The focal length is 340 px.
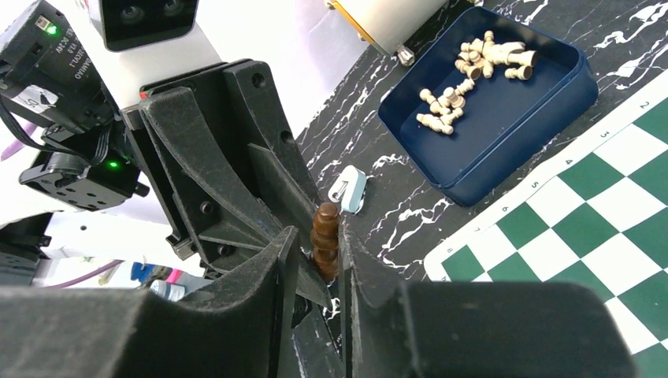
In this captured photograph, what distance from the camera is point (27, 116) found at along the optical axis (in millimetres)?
210

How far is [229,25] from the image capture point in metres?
0.612

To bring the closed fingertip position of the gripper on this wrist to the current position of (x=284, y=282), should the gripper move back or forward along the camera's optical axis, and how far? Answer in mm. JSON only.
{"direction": "back", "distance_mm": 38}

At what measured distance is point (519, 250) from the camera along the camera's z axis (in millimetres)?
333

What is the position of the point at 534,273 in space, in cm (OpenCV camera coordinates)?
(18.6, 7.6, 31.6)

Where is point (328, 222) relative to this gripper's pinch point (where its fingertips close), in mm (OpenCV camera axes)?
(5, -5, -9)

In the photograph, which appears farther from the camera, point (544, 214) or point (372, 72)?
point (372, 72)

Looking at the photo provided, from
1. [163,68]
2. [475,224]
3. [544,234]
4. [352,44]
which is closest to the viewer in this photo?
[163,68]

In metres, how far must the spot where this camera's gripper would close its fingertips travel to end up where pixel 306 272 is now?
0.024

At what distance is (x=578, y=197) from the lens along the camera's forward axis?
0.312 metres

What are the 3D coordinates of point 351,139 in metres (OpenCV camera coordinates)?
(0.030, -0.092, 0.594)

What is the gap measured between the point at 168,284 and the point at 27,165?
2.133ft

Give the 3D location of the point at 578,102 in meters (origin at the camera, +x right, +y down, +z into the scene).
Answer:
(0.235, -0.087, 0.326)

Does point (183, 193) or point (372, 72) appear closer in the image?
point (183, 193)

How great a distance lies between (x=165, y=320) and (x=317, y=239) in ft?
0.355

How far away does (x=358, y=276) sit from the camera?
0.287 feet

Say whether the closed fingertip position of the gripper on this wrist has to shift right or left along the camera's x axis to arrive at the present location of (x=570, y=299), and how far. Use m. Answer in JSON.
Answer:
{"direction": "right", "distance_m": 0.031}

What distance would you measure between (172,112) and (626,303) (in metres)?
0.341

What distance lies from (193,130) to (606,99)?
0.377 metres

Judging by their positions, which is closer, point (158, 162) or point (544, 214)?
point (158, 162)

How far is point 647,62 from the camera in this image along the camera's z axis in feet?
1.032

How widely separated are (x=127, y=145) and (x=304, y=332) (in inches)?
14.92

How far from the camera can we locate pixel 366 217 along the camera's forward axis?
0.500m

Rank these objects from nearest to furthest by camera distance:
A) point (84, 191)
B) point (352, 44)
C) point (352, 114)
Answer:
point (84, 191) < point (352, 114) < point (352, 44)

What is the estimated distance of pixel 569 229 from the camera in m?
0.308

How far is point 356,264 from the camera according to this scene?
0.317 ft

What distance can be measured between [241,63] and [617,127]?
338mm
